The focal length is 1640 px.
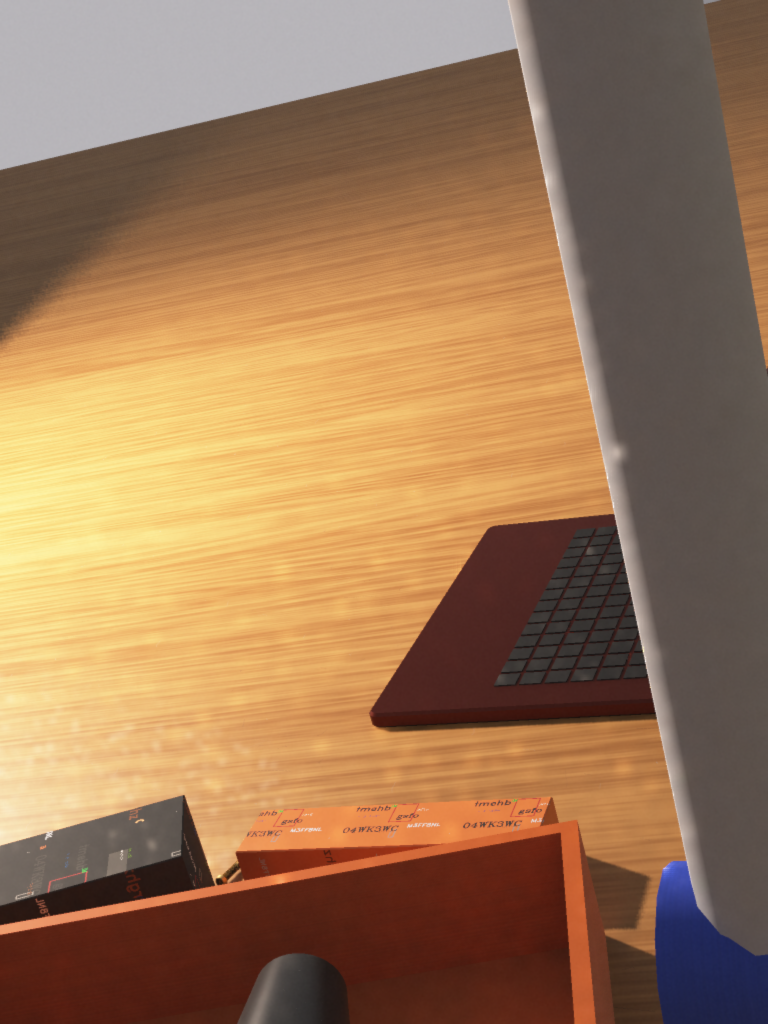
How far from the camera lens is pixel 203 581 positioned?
1.538 metres

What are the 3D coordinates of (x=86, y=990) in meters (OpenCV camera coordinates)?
(-0.167, 0.268, 0.920)

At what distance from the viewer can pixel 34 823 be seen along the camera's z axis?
1.181 meters

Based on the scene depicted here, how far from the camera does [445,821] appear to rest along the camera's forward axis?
3.195 feet

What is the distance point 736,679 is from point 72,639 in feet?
3.513

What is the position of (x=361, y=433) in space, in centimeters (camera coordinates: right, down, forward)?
(-2.5, -8.8, 183.6)

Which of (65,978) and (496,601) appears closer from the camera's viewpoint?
(65,978)

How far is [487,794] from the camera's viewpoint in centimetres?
106.2

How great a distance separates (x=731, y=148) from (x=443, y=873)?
7.026 feet

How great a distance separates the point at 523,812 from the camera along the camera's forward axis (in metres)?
0.961

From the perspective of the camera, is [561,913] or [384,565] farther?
[384,565]

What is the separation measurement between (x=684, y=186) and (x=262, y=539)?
118.0cm

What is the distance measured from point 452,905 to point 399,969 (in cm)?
5.2

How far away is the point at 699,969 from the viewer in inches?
20.85

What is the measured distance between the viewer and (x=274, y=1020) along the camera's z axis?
30.95 inches

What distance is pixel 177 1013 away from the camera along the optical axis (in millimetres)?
922

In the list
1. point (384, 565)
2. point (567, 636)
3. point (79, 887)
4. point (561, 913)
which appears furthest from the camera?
point (384, 565)

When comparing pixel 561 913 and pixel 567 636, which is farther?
pixel 567 636

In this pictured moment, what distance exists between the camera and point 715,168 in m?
0.450

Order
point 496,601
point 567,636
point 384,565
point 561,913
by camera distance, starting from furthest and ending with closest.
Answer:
point 384,565, point 496,601, point 567,636, point 561,913

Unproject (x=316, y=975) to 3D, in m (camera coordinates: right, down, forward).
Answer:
(-0.034, 0.234, 0.830)

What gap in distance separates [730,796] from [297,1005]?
0.363m

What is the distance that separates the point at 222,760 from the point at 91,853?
22.5 cm
